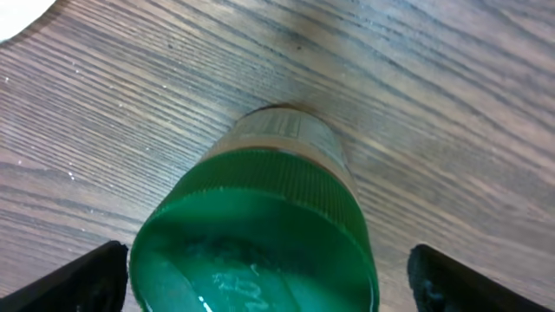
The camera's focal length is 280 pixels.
Query: I need to know whether the green lid seen at [260, 217] is less than 20 millimetres from the hand's fingertips.
Result: no
